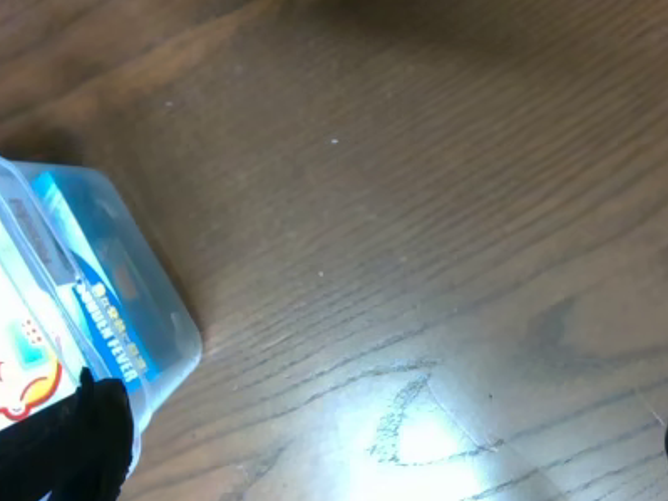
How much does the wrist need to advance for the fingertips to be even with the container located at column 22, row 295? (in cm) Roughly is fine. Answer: 10 cm
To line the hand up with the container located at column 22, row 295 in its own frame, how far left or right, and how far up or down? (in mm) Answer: Left by 137 mm and down by 32 mm
